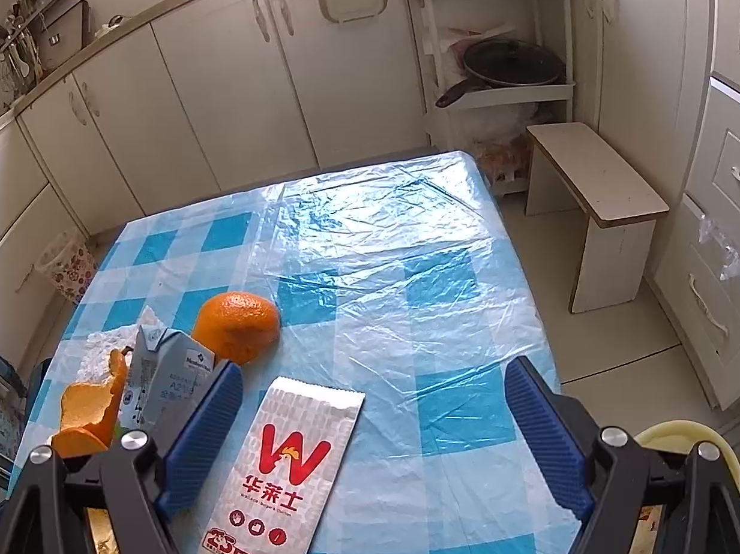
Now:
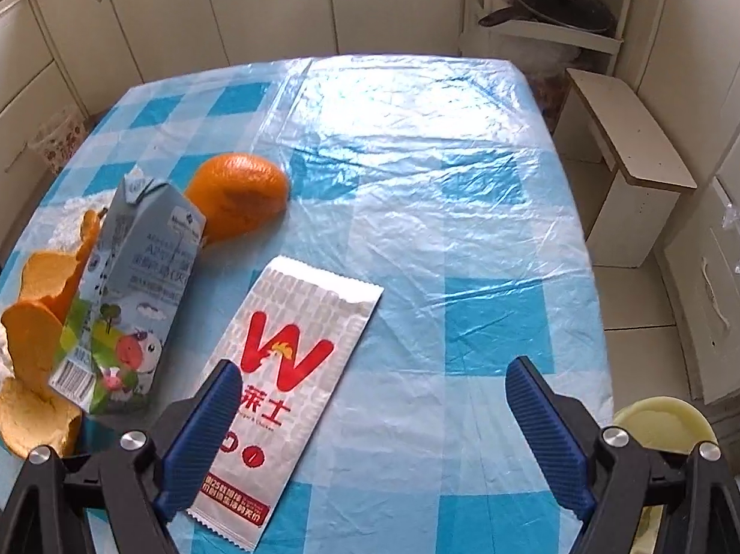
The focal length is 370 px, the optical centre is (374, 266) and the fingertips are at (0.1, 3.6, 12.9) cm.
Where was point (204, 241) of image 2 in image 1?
[216, 373]
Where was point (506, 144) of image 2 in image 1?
[460, 241]
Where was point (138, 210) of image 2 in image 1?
[159, 355]
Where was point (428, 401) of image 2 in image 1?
[410, 479]
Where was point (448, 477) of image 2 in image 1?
[434, 536]
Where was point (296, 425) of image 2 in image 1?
[308, 509]
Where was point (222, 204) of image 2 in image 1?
[225, 340]
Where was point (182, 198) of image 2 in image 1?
[192, 342]
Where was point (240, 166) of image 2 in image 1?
[235, 305]
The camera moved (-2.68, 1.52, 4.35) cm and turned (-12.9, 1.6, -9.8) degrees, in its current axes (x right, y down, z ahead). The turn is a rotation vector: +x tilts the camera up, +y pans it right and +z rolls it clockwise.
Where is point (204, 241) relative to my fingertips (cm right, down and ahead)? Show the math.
In image 1: (216, 373)
Lens distortion: too large to triangulate
Depth ~ 19.9 cm
Right of the camera ~ -9.9 cm
Down from the camera ~ -1.4 cm
Offset = (right, down, depth) - fingertips = (-9.9, -1.4, 19.9) - (0.1, 3.6, 12.9) = (-10.0, -5.0, 7.0) cm
Would the fingertips close on that exact spot? no
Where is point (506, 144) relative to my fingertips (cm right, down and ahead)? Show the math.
In image 1: (460, 241)
Lens distortion: too large to triangulate
Depth ~ 25.9 cm
Right of the camera ~ 10.1 cm
Down from the camera ~ -9.3 cm
Offset = (right, down, depth) - fingertips = (10.1, -9.3, 25.9) - (0.1, 3.6, 12.9) = (10.0, -12.9, 13.0) cm
Would the fingertips close on that exact spot? no
